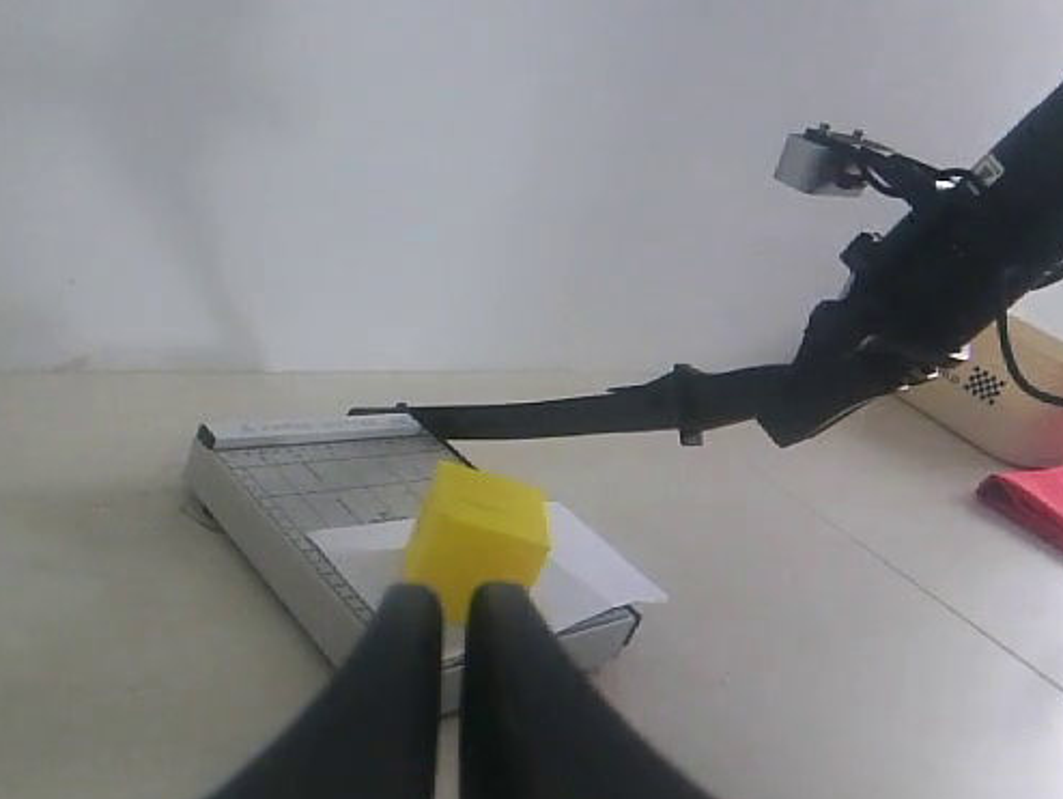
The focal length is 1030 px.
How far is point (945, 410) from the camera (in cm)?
137.8
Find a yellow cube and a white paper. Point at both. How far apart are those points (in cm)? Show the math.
Yellow cube: at (483, 524), depth ≈ 51.8 cm
White paper: at (588, 578), depth ≈ 62.1 cm
Offset across the image ≈ 7.8 cm
Depth offset = 62.1 - 51.8 = 10.3 cm
Total distance = √(offset across the image² + depth offset²) = √(7.8² + 10.3²) = 12.9 cm
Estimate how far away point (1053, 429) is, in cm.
130.0
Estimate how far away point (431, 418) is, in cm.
72.9
